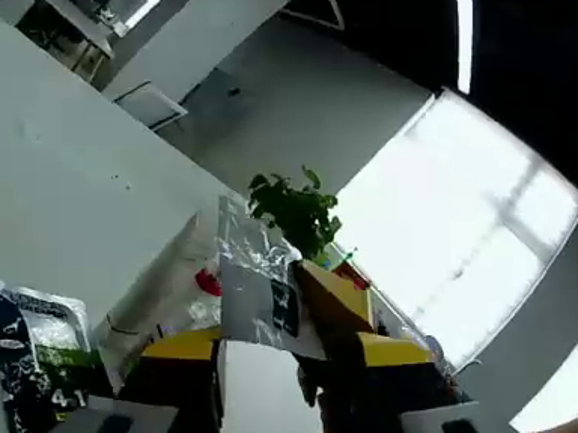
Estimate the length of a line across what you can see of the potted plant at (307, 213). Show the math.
Actual size: about 34.1 cm
Edges: (260, 175), (333, 234)
Size in pixels = sqrt((333 - 260)^2 + (234 - 175)^2) = 94 px
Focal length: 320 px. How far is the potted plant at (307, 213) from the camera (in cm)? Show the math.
Distance from the camera = focal length * actual size / size in pixels = 320 * 34.1 / 94 = 116.1 cm
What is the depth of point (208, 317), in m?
0.26
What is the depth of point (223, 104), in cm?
357.3
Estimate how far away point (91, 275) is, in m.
0.33
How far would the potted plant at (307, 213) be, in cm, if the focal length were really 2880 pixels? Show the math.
Distance from the camera = focal length * actual size / size in pixels = 2880 * 34.1 / 94 = 1044.8 cm
